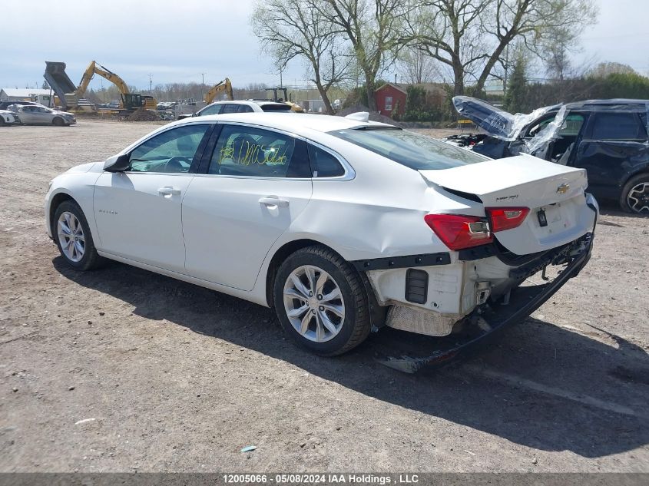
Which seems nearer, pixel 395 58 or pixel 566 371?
pixel 566 371

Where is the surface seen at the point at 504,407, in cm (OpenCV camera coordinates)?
(110, 100, 353)

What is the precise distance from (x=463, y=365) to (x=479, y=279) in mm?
810

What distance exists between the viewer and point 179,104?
5988 centimetres

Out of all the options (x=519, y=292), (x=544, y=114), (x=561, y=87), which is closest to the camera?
(x=519, y=292)

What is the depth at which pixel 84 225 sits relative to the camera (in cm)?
574

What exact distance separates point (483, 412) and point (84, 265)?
423 centimetres

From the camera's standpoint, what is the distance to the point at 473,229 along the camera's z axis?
11.3 feet

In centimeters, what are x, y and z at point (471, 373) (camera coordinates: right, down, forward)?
(101, 90, 397)

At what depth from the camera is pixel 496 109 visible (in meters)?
11.2

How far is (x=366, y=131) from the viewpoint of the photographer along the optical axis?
4.64m

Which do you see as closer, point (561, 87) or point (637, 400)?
point (637, 400)

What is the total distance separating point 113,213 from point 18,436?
2602 millimetres

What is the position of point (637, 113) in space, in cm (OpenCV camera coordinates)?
(503, -208, 928)

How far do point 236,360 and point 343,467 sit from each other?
1429 millimetres

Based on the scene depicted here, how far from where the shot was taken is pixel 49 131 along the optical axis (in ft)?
100

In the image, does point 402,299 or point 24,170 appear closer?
point 402,299

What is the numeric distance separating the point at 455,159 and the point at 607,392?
1.92m

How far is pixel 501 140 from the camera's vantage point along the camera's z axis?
10.8 m

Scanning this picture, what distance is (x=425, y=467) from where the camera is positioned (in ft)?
9.66

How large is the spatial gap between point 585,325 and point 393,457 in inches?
101

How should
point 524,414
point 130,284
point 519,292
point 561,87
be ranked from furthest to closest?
point 561,87
point 130,284
point 519,292
point 524,414

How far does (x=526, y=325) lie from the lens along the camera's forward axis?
190 inches
